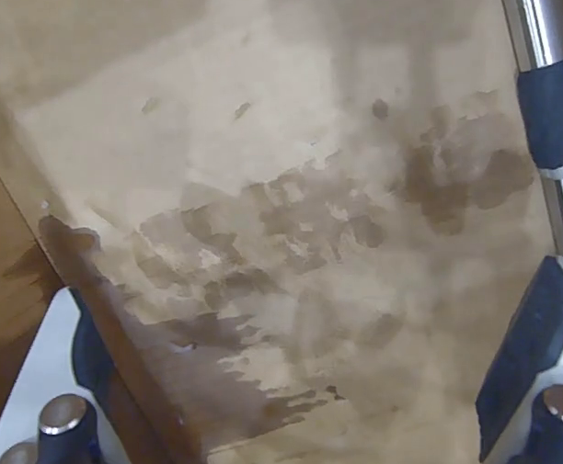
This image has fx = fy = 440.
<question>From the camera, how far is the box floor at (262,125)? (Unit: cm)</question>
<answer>approx. 17.0 cm</answer>
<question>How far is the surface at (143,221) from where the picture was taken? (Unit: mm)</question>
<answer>approx. 191 mm</answer>
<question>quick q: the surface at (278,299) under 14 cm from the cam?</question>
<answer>no</answer>
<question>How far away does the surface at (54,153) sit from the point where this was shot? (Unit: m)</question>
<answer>approx. 0.189 m</answer>
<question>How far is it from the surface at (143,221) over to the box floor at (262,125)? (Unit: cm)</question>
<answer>approx. 6.5 cm</answer>
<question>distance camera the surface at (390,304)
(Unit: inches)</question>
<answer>approx. 7.2 in</answer>
